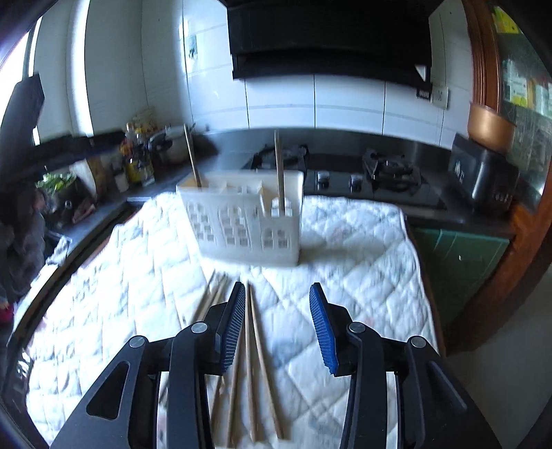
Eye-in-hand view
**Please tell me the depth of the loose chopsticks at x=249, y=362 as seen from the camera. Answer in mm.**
225 millimetres

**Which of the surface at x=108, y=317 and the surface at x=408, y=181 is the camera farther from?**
the surface at x=408, y=181

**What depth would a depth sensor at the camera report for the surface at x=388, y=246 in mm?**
373 millimetres

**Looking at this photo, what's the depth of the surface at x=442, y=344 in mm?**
207 millimetres

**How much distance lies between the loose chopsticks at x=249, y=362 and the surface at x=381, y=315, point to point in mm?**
192 millimetres

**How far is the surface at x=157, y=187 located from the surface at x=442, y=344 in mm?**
978 millimetres

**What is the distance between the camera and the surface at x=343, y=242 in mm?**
393 millimetres

